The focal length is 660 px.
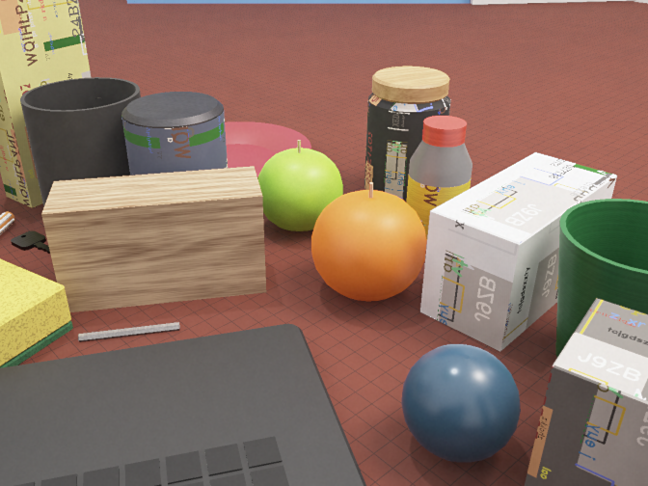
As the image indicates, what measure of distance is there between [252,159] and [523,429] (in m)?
0.402

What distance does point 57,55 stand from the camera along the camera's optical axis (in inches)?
21.62

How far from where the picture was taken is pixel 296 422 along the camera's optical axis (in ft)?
1.104

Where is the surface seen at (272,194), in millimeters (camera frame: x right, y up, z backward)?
(-40, 38, -506)

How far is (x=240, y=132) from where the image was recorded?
710 mm

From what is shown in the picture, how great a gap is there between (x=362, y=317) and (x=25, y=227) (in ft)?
0.991

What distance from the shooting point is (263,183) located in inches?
20.16

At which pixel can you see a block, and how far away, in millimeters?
(156, 237), 423 millimeters

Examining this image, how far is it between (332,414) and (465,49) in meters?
0.874

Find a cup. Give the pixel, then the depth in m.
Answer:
[642,248], 0.399 m

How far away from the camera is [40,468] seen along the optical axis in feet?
1.008

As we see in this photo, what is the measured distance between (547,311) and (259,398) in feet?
0.686

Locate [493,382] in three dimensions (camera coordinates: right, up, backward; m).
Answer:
(0.078, -0.064, -0.307)

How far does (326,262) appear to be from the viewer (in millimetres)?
425

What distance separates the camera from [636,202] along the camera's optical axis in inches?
15.45

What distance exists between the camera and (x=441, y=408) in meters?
0.304

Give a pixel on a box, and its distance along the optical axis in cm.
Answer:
[503,247], 37.8 cm
